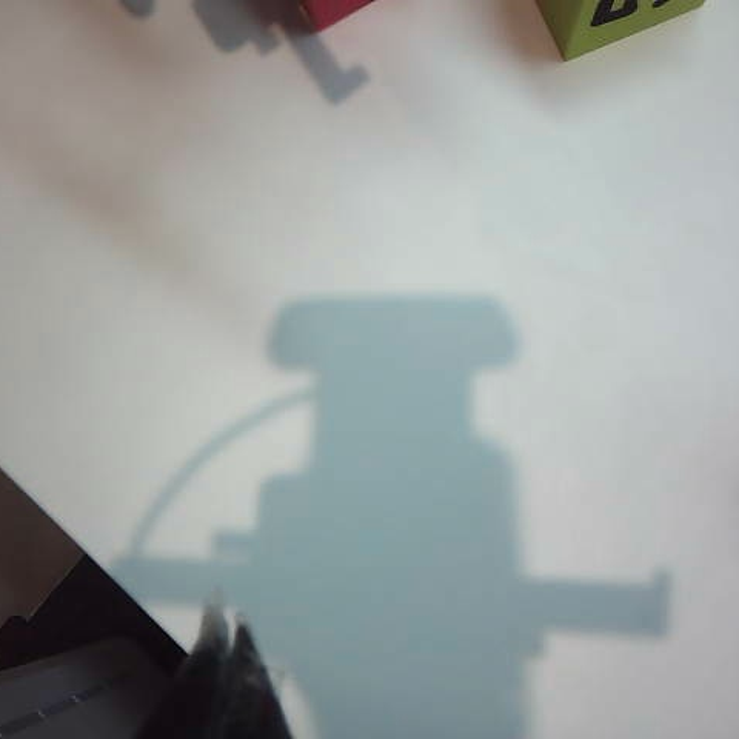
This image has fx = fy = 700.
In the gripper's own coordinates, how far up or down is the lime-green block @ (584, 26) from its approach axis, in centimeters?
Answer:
5.5 cm up.
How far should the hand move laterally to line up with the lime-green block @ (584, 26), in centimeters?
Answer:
10.4 cm right.
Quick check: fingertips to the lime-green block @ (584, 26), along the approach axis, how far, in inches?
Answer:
8.1 in.
